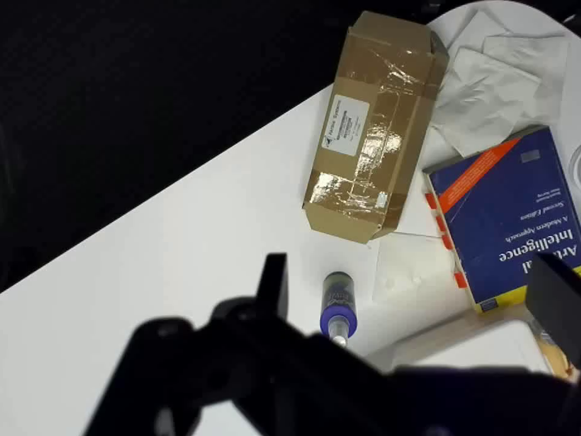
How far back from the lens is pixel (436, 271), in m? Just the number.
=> 0.710
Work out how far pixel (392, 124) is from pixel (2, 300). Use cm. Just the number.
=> 72.1
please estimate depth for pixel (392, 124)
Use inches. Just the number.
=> 24.2
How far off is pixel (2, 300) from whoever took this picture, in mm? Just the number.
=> 809
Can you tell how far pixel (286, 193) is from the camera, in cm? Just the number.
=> 70.9
